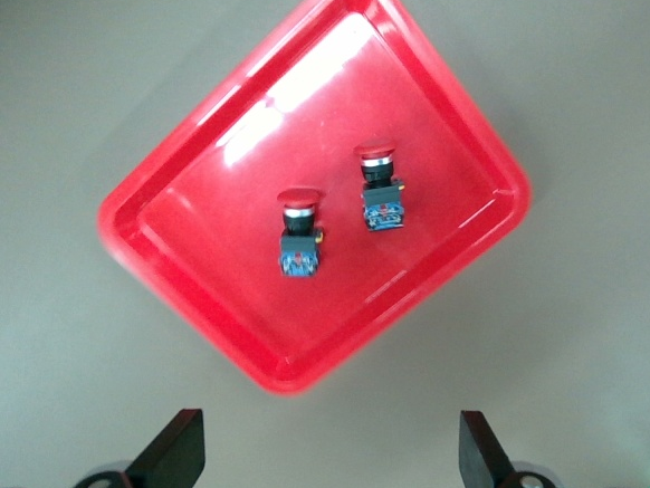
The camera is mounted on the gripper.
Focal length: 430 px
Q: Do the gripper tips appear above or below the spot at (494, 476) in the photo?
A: above
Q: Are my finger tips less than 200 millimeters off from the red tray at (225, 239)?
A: no
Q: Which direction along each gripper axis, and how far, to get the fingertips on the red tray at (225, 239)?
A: 122 millimeters left, 56 millimeters up, 262 millimeters forward
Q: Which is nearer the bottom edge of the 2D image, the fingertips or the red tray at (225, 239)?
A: the fingertips
